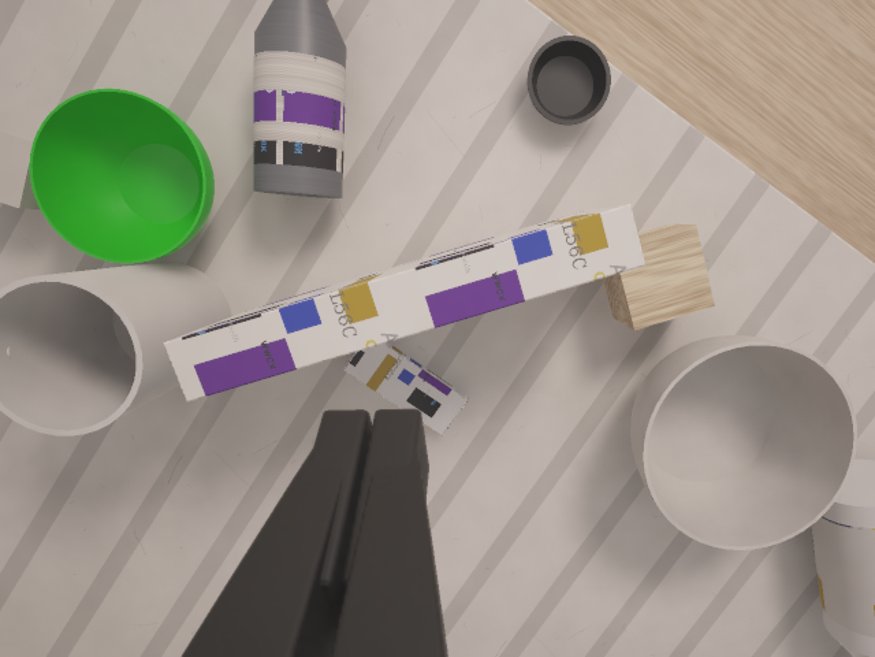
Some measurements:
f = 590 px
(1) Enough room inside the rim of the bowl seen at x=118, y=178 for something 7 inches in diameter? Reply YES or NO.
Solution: NO.
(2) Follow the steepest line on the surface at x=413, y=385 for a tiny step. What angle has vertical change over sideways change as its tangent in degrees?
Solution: 0
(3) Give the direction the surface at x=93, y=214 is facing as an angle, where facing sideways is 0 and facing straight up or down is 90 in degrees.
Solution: 32
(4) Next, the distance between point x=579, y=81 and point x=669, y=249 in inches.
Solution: 5
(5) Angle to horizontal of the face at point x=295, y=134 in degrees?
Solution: 10
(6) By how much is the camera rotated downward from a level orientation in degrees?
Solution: 80
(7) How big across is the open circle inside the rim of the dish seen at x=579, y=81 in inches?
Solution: 2
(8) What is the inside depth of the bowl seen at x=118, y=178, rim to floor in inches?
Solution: 2
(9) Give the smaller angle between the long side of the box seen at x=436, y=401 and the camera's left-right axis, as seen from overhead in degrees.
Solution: 35
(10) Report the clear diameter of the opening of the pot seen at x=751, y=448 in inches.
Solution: 5
